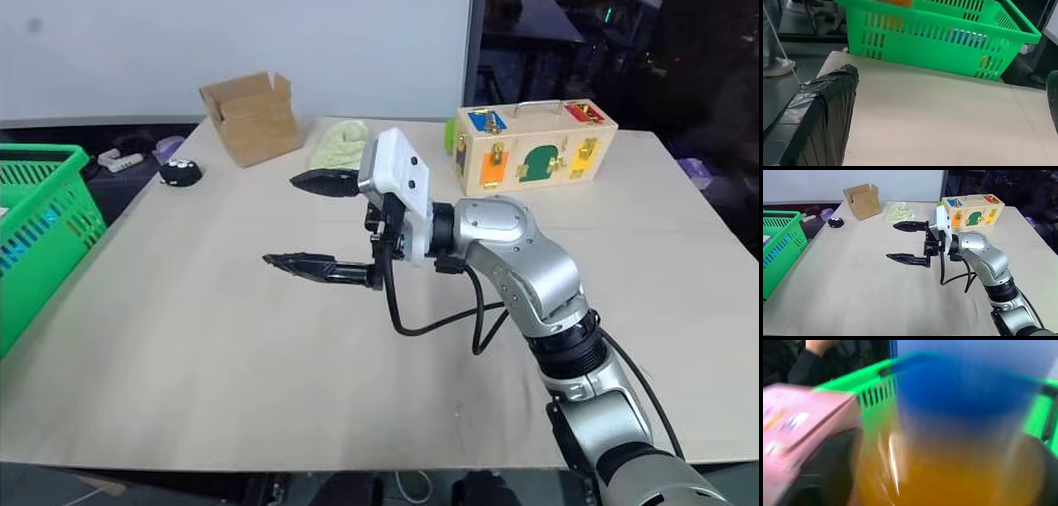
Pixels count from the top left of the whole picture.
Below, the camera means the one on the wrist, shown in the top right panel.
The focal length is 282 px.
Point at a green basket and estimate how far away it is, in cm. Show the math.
Pixel: (933, 26)
Opposite edges: (845, 7), (1037, 42)
Span in the image = √((1037 - 845)² + (42 - 7)²) = 195 px
Physical span ≈ 37.5 cm
Depth = focal length · physical span / span in the image = 282 · 37.5 / 195 = 54.2 cm
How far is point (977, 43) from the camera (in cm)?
56.3
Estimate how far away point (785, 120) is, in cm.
6.2
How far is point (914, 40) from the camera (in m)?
0.559
